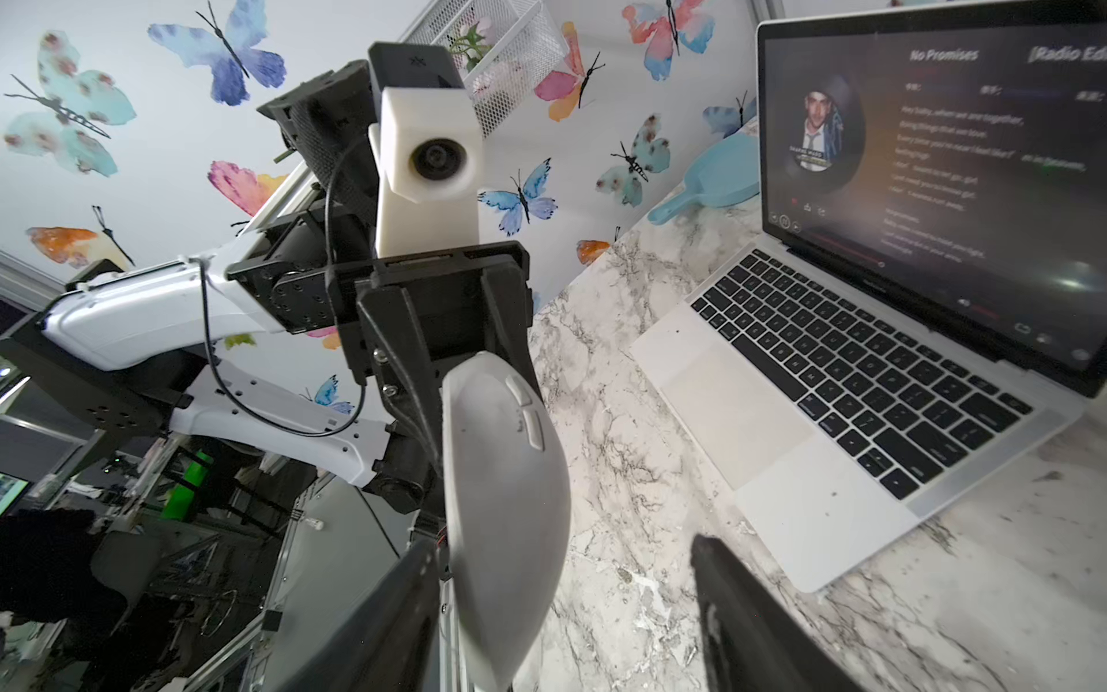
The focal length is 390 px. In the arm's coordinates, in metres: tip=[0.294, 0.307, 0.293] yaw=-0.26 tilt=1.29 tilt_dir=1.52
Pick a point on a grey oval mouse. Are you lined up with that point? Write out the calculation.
Grey oval mouse: at (504, 510)
Going straight down, the gripper lands at: (800, 681)
Gap right in the picture ~ -0.014 m
Gap up in the picture ~ 0.014 m
Picture right, in the arm's axes = (cos(yaw), sin(yaw)) = (cos(-0.26), sin(-0.26)) = (0.966, -0.257)
Picture up, in the arm's axes = (-sin(yaw), cos(yaw)) = (0.257, 0.966)
Move = gap right * picture right + gap up * picture up = -0.014 * (0.966, -0.257) + 0.014 * (0.257, 0.966) = (-0.010, 0.017) m
Target = tip + move = (0.294, 0.307) + (-0.010, 0.017) = (0.284, 0.324) m
Distance to move = sqrt((-0.010)**2 + 0.017**2) = 0.01972 m
Lined up (within 0.02 m)? 0.01972 < 0.02, so yes
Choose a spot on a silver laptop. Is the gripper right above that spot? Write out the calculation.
Silver laptop: at (839, 358)
Going straight down, the gripper lands at: (800, 681)
Gap right in the picture ~ 0.115 m
Gap up in the picture ~ 0.205 m
Picture right, in the arm's axes = (cos(yaw), sin(yaw)) = (cos(-0.26), sin(-0.26)) = (0.966, -0.257)
Picture up, in the arm's axes = (-sin(yaw), cos(yaw)) = (0.257, 0.966)
Move = gap right * picture right + gap up * picture up = 0.115 * (0.966, -0.257) + 0.205 * (0.257, 0.966) = (0.164, 0.168) m
Target = tip + move = (0.294, 0.307) + (0.164, 0.168) = (0.458, 0.475) m
Distance to move = sqrt(0.164**2 + 0.168**2) = 0.235 m
Lined up (within 0.02 m)? 0.235 >= 0.02, so no
